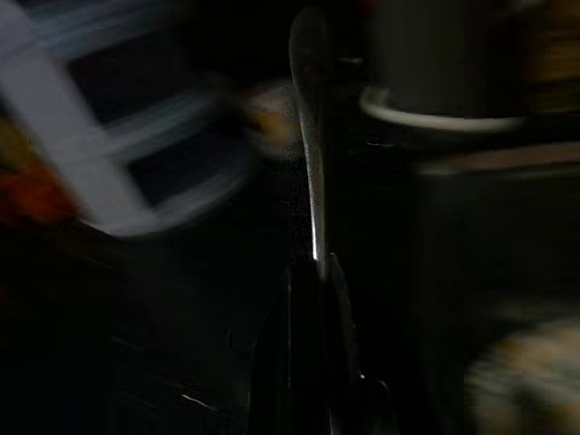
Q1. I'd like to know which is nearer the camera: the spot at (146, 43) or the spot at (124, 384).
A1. The spot at (124, 384) is closer to the camera.

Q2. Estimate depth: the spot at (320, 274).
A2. Its depth is about 94 millimeters.

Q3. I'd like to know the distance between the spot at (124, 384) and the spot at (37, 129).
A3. Roughly 284 millimeters in a straight line.

